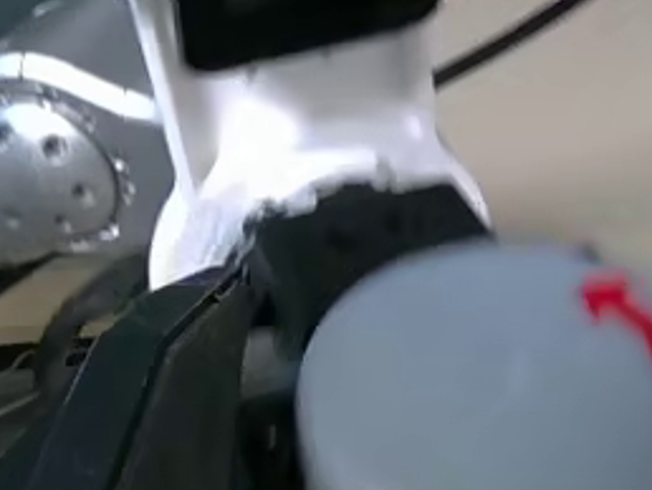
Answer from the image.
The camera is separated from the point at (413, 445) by 11 cm.
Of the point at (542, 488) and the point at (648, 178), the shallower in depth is the point at (542, 488).
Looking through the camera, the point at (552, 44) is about 58 cm away.
